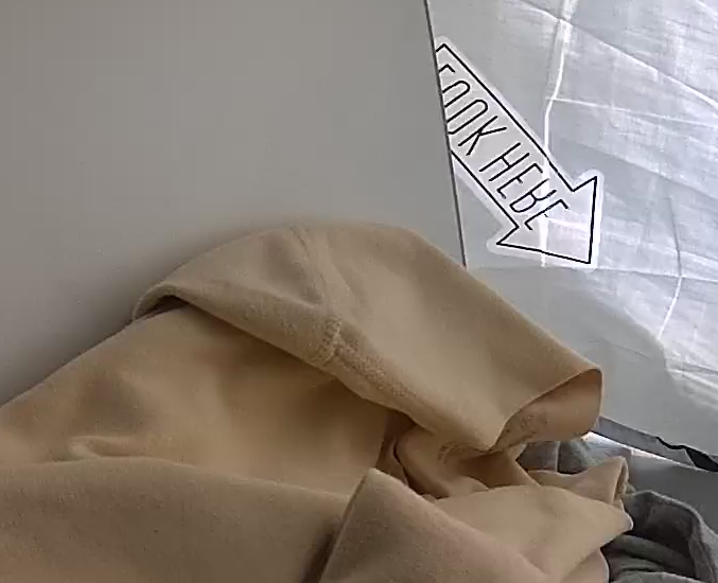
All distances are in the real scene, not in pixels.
Query: What's the length of the vector from the spot at (160, 444) to the spot at (99, 40)? Reply in plain English.
Result: 12.6 cm or so.
Query: Along the viewing direction, how far away is the spot at (68, 542)? Reply in plain English.
Result: The camera is 15.2 cm from the spot at (68, 542).
Query: what depth is the spot at (348, 392) at
Reply in plain English.
Result: It's about 24.3 cm away.
Query: Tell me how far into the scene the spot at (99, 40) sits, measured from the camera. Reply in plain English.
Result: Maybe 22.5 cm.
